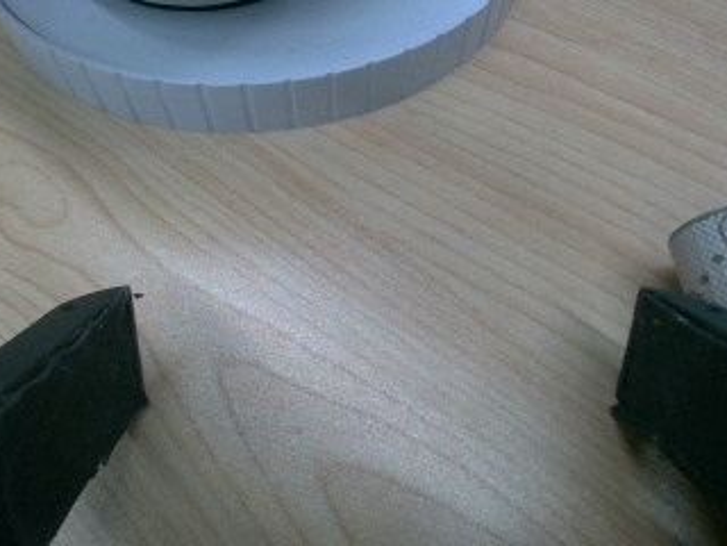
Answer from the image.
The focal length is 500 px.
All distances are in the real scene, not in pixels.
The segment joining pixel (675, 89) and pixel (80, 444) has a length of 15.9 centimetres.
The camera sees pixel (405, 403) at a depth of 9.6 centimetres.
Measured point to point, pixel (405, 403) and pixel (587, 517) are 3.7 centimetres apart.
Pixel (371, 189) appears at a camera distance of 11.8 centimetres.
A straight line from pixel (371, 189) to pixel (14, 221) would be 8.4 centimetres long.
